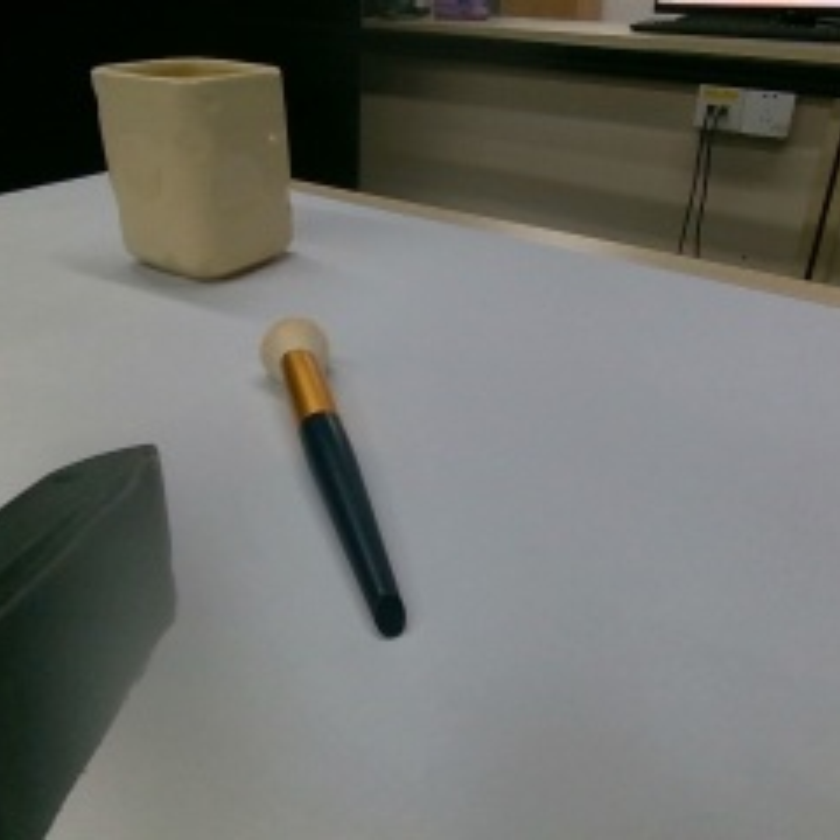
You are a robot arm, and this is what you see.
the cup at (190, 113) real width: 3.8 in
